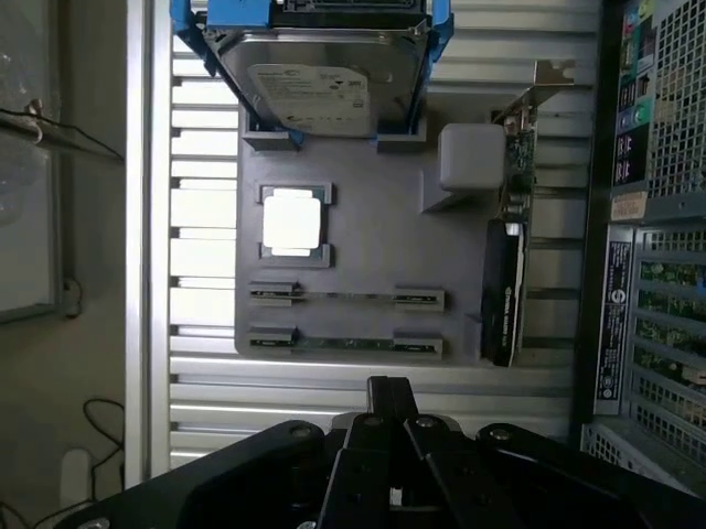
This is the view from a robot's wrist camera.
- the upright card located at (506, 287) depth estimate: 26.0 cm
- further back: the drive located at (321, 83) or the ram located at (348, 345): the ram
- camera depth of the gray tray located at (364, 244): 33.3 cm
- lens-to-point at (82, 314) distance: 123.1 cm
- front-most of the point at (504, 433), the slatted metal table located at (204, 386): the point at (504, 433)
